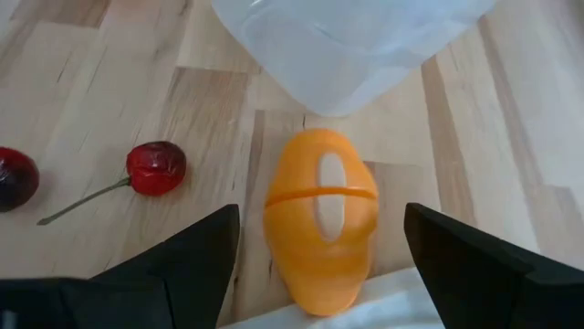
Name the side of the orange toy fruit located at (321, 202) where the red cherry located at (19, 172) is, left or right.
Left.

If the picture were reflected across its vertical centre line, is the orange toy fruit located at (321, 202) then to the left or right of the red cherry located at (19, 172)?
Left.

